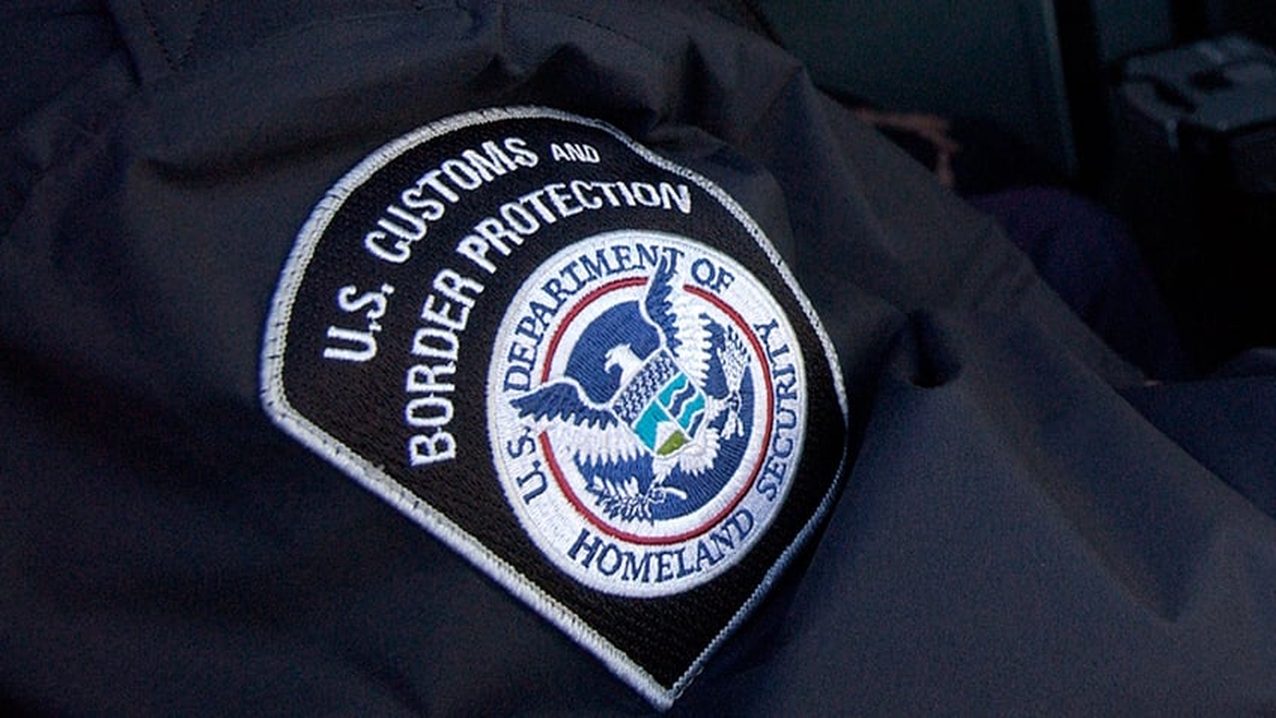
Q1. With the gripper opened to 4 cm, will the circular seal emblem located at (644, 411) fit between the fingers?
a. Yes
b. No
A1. b

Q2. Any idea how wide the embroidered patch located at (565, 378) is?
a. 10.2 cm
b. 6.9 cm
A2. a

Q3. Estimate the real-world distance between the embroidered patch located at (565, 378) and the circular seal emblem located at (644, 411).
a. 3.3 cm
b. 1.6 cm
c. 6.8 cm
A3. b

